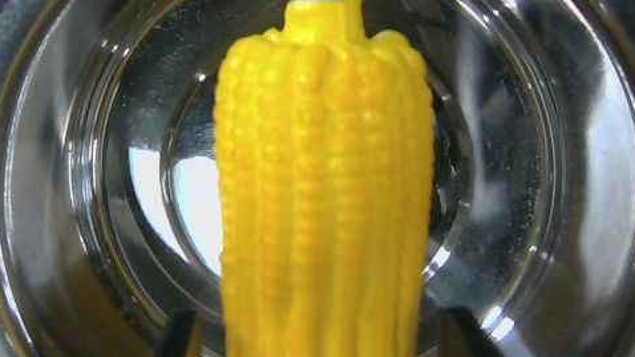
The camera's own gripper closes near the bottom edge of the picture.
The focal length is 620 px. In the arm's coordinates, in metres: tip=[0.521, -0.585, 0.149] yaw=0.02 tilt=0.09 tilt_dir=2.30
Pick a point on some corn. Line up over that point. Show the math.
Corn: pixel (324, 117)
Spot straight below the gripper: (318, 338)
Gap right in the image ≈ 0.003 m
Gap up in the image ≈ 0.059 m
Image right, in the arm's axes = (cos(yaw), sin(yaw)) = (cos(0.02), sin(0.02)) = (1.000, 0.020)
Image up, in the arm's axes = (-sin(yaw), cos(yaw)) = (-0.020, 1.000)
Move = gap right × image right + gap up × image up = 0.003 × (1.000, 0.020) + 0.059 × (-0.020, 1.000) = (0.002, 0.059) m
Target = tip + move = (0.521, -0.585) + (0.002, 0.059) = (0.523, -0.526) m
Distance to move = √(0.002² + 0.059²) = 0.059 m
Already lined up (within 0.02 m)? 0.059 ≥ 0.02, so no
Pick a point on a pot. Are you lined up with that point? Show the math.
Pot: pixel (97, 263)
Spot straight below the gripper: (318, 338)
Gap right in the image ≈ -0.089 m
Gap up in the image ≈ -0.002 m
Image right, in the arm's axes = (cos(yaw), sin(yaw)) = (cos(0.02), sin(0.02)) = (1.000, 0.020)
Image up, in the arm's axes = (-sin(yaw), cos(yaw)) = (-0.020, 1.000)
Move = gap right × image right + gap up × image up = -0.089 × (1.000, 0.020) + (-0.002) × (-0.020, 1.000) = (-0.089, -0.004) m
Target = tip + move = (0.521, -0.585) + (-0.089, -0.004) = (0.432, -0.589) m
Distance to move = √((-0.089)² + (-0.004)²) = 0.089 m
Lined up (within 0.02 m)? 0.089 ≥ 0.02, so no
